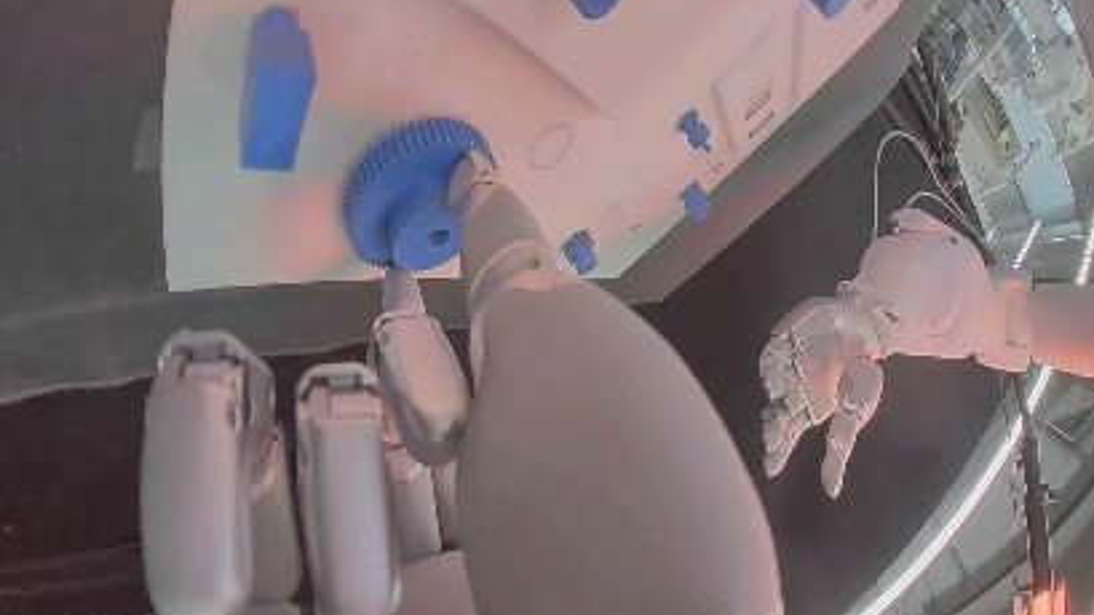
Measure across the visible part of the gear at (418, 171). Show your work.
Physical size ≈ 5.2 cm
Opposite edges: (383, 269), (438, 118)
Apparent size = √((438 - 383)² + (269 - 118)²) = 161 px
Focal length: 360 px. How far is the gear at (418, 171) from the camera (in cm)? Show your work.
Depth = focal length · physical size / apparent size = 360 · 5.2 / 161 = 11.6 cm
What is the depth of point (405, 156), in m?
0.105
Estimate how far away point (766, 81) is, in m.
0.170
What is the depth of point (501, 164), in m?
0.149
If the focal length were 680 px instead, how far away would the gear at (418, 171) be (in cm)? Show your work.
Depth = focal length · physical size / apparent size = 680 · 5.2 / 161 = 22.0 cm
